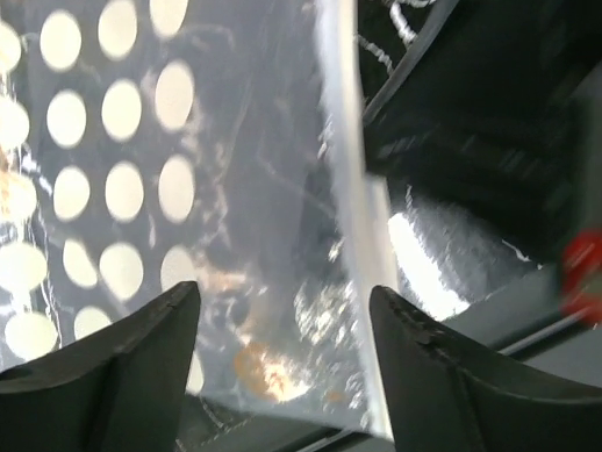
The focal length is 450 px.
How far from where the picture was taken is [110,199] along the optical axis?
0.259m

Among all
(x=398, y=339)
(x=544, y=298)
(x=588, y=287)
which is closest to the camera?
(x=588, y=287)

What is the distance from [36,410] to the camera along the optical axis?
5.3 centimetres

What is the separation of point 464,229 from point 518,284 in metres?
0.043

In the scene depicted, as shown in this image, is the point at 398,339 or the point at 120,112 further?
the point at 120,112

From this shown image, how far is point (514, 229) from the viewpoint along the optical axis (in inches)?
4.39

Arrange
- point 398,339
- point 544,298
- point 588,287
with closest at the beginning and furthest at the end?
point 588,287
point 398,339
point 544,298

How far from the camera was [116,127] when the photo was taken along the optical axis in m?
0.255

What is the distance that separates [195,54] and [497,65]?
193 mm

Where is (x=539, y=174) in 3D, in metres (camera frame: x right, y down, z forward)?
(0.053, -0.011, 0.102)

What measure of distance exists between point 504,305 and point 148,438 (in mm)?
212

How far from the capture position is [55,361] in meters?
0.080

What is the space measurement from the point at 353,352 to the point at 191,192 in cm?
13.0

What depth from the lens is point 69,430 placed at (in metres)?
0.061

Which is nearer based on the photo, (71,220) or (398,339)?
(398,339)

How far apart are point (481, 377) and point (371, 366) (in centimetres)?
18.4

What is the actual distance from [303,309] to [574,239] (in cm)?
18.7

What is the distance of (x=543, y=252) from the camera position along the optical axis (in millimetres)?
104

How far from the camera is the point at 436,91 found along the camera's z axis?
0.368 feet

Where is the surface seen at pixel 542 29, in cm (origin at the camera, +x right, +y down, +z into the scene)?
(4.1, -3.4, 7.9)

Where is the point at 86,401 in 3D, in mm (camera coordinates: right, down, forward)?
(-32, 26, 66)

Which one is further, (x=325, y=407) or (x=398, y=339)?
(x=325, y=407)

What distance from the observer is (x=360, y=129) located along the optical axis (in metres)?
0.143
